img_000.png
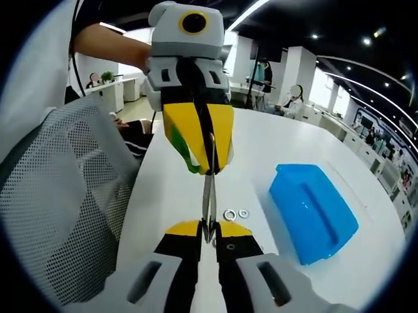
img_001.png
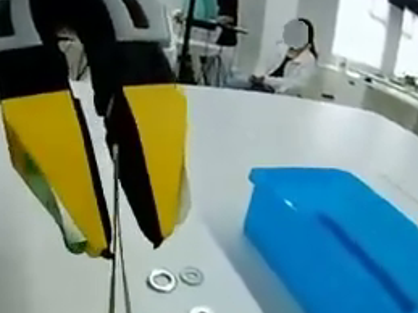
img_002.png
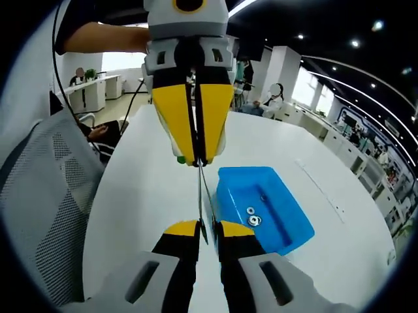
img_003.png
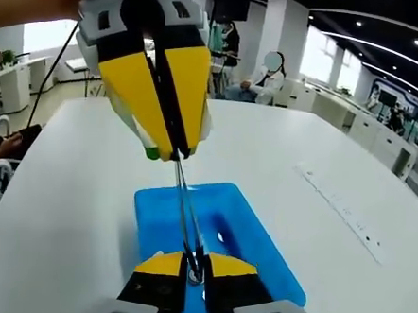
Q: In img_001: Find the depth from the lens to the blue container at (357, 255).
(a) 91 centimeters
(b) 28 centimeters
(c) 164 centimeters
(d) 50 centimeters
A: (b) 28 centimeters
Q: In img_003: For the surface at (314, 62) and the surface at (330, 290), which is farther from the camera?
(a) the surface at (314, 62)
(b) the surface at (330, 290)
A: (a) the surface at (314, 62)
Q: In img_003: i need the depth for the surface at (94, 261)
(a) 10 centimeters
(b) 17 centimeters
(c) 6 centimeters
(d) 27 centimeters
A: (b) 17 centimeters
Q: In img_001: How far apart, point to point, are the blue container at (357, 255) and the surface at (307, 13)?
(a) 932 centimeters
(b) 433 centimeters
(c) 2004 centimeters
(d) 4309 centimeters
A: (b) 433 centimeters
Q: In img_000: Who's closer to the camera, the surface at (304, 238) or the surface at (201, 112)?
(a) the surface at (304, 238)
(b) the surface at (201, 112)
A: (b) the surface at (201, 112)
